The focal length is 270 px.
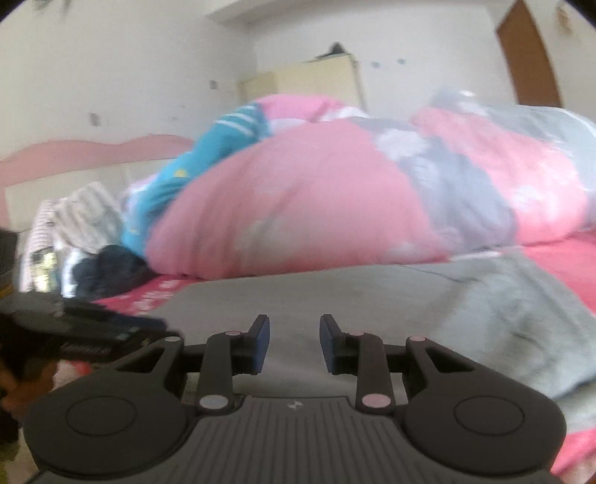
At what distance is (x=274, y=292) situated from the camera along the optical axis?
0.335m

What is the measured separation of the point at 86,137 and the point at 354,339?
1402 millimetres

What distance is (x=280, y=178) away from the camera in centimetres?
43.8

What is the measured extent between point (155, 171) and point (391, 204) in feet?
4.292

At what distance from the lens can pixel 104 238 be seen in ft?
1.972

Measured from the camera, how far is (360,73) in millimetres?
2133

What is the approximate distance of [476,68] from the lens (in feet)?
5.567

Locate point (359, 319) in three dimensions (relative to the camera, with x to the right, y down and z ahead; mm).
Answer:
(62, 61, 265)

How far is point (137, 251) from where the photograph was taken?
1.889 ft

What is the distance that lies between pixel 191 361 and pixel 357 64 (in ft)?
8.893

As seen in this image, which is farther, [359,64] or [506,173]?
[359,64]

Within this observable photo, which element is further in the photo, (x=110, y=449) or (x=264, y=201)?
(x=264, y=201)

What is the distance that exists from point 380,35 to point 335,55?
2.191ft

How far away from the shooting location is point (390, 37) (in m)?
1.907

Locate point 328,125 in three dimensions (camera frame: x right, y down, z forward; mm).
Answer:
(64, -260, 502)

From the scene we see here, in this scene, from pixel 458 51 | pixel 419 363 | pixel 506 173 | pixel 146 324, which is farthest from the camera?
pixel 458 51

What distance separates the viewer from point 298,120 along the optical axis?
0.534 m
